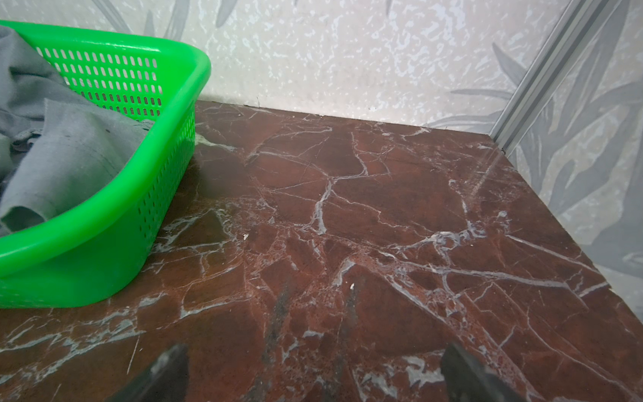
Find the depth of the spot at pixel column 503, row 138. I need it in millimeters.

449 millimeters

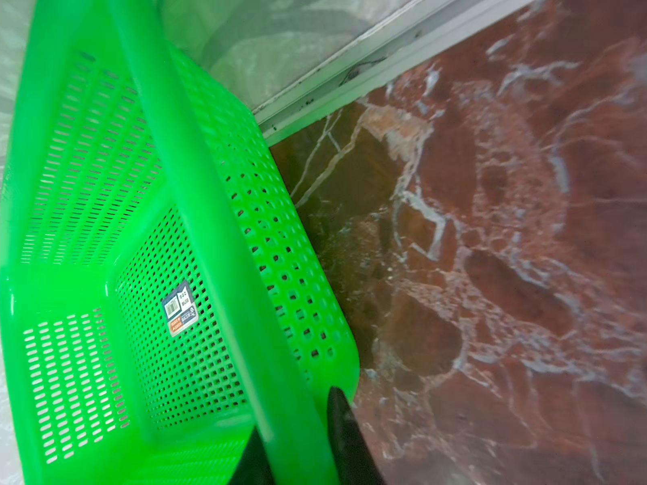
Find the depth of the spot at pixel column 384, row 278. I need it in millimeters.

143 millimeters

